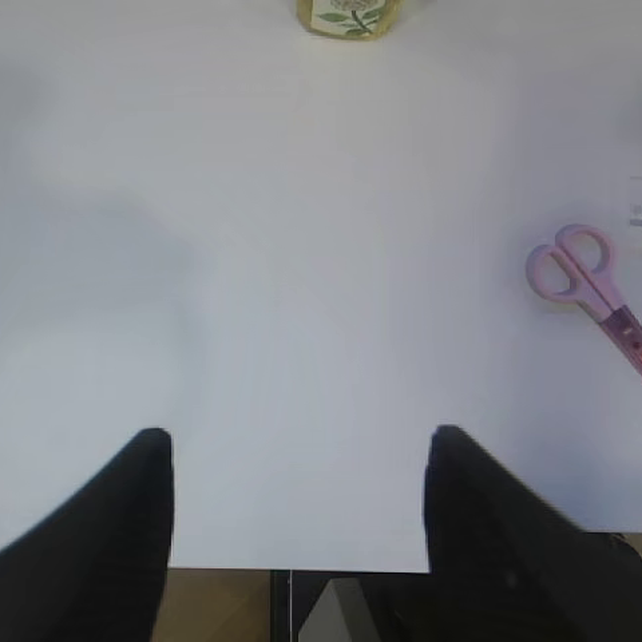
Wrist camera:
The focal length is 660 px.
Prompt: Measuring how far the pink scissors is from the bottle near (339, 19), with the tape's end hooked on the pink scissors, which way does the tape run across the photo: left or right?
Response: left

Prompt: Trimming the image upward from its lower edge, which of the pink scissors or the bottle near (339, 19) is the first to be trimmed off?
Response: the pink scissors

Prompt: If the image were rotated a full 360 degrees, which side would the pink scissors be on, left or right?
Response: right

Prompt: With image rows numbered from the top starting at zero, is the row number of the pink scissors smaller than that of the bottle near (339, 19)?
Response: no

